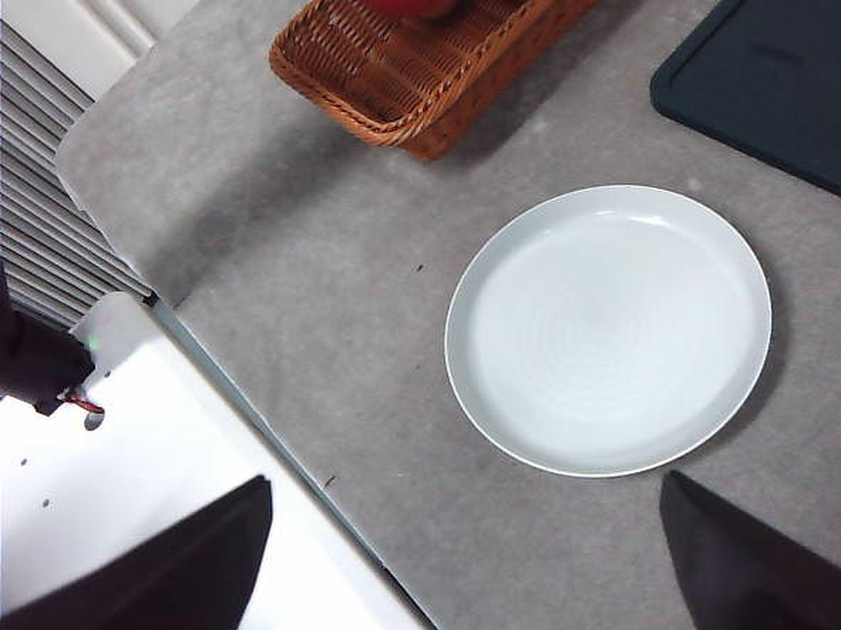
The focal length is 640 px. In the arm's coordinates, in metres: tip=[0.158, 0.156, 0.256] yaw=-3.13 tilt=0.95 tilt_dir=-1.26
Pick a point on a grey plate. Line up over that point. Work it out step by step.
Grey plate: at (608, 326)
Going straight down, the gripper lands at: (646, 625)
Offset right in the image: about 0.002 m
Offset up in the image: about 0.161 m
Image right, in the arm's axes = (cos(yaw), sin(yaw)) = (cos(-3.13), sin(-3.13)) = (-1.000, -0.012)
Image up, in the arm's axes = (-sin(yaw), cos(yaw)) = (0.012, -1.000)
Move = offset right * image right + offset up * image up = 0.002 * (-1.000, -0.012) + 0.161 * (0.012, -1.000) = (0.000, -0.161) m
Goal = tip + move = (0.158, 0.156) + (0.000, -0.161) = (0.158, -0.005) m
Distance to move = sqrt(0.000^2 + (-0.161)^2) = 0.161 m
Lined up before moving (within 0.02 m)? 0.161 >= 0.02, so no
